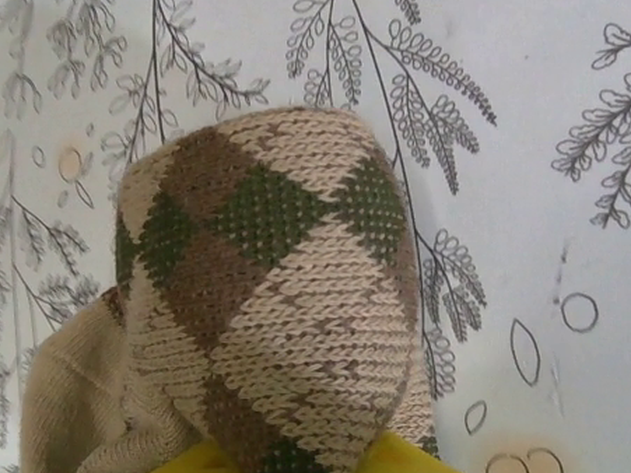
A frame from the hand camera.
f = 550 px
Input: Along the viewing direction, how far away is the surface at (588, 153) in inches?
Output: Around 3.7 inches
Input: Check whether the surface at (232, 454) lies at a greater depth than the surface at (28, 226). Yes or no?
Output: No
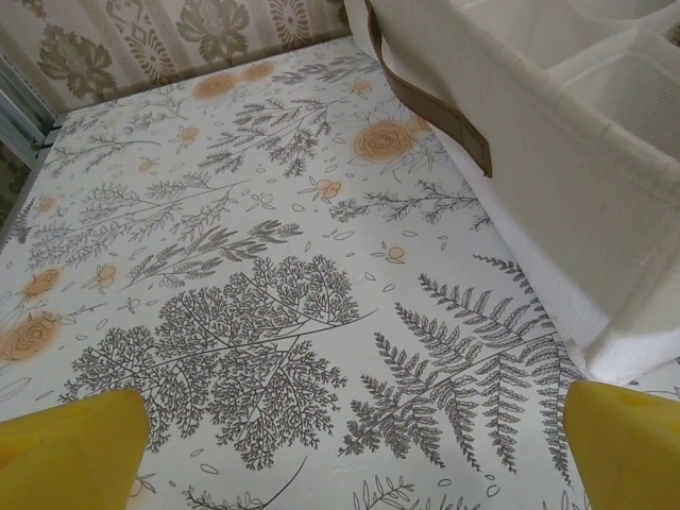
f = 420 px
Input: Along the viewing direction, how far away is the surface at (415, 398) in inches?
Output: Around 6.8 inches
Input: Check whether the surface at (209, 133) lies at a greater depth than the surface at (465, 249). Yes or no?
Output: Yes
